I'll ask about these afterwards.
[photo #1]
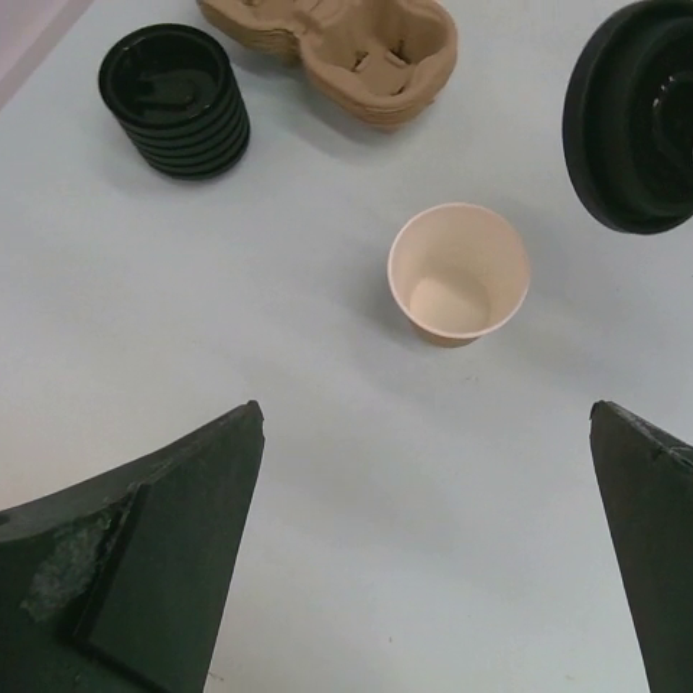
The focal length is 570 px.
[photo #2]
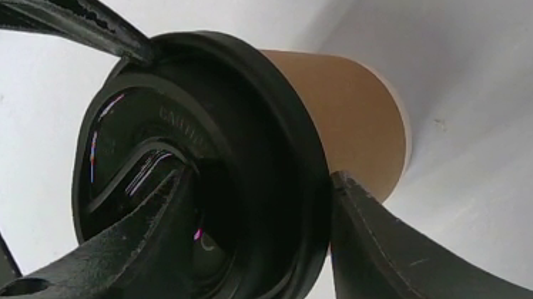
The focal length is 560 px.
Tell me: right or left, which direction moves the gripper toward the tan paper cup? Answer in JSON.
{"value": "right"}
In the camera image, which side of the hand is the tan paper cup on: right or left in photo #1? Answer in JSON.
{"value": "right"}
